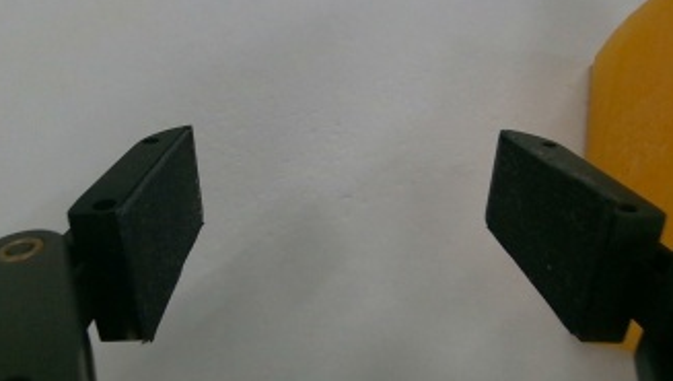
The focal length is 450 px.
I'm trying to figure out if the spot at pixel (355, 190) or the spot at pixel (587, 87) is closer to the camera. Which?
the spot at pixel (355, 190)
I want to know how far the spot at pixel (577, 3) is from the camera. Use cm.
18.8 cm
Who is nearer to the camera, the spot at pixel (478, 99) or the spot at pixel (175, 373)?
the spot at pixel (175, 373)
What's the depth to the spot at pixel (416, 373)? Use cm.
12.8 cm
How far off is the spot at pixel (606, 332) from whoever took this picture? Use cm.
8.2 cm
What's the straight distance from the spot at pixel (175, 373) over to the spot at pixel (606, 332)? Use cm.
10.4 cm
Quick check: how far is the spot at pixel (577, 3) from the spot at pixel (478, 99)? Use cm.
7.0 cm
